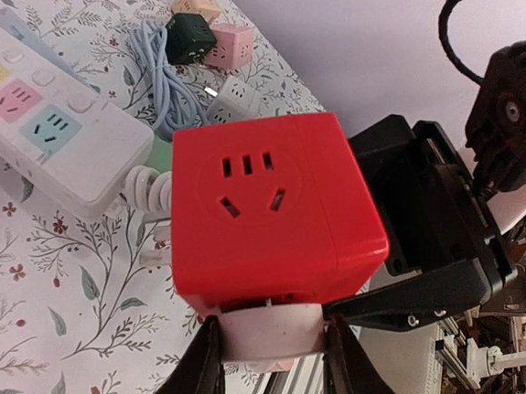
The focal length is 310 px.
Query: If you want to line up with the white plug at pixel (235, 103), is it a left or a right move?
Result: left
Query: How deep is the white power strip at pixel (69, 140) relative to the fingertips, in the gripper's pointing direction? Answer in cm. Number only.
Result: 9.9
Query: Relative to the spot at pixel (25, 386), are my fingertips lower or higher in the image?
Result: higher
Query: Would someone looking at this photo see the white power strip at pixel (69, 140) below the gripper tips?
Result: no
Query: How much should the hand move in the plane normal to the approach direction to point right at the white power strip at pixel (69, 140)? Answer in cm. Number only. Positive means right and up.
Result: -13.0, 3.3
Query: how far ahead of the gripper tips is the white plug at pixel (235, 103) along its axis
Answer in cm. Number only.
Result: 32.5
